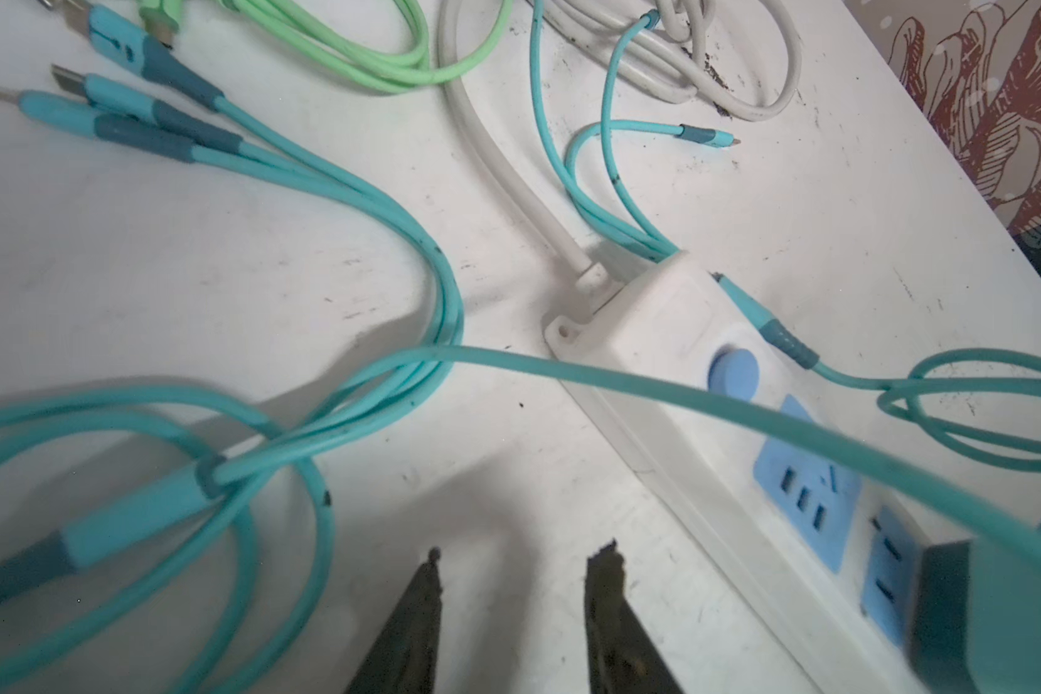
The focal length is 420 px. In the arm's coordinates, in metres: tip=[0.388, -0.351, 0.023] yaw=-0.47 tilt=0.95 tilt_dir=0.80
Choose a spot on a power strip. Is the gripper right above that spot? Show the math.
Power strip: pixel (814, 539)
Where the gripper would land: (486, 581)
Gap right in the picture ~ 0.081 m
Gap up in the picture ~ 0.009 m
Picture right, in the arm's axes = (cos(yaw), sin(yaw)) = (cos(-0.47), sin(-0.47)) = (0.892, -0.453)
Picture up, in the arm's axes = (-sin(yaw), cos(yaw)) = (0.453, 0.892)
Move = gap right * picture right + gap up * picture up = 0.081 * (0.892, -0.453) + 0.009 * (0.453, 0.892) = (0.076, -0.029) m
New position = tip + move = (0.388, -0.351) + (0.076, -0.029) = (0.464, -0.380) m
Distance to move = sqrt(0.076**2 + (-0.029)**2) = 0.081 m
Lined up (within 0.02 m)? 0.081 >= 0.02, so no
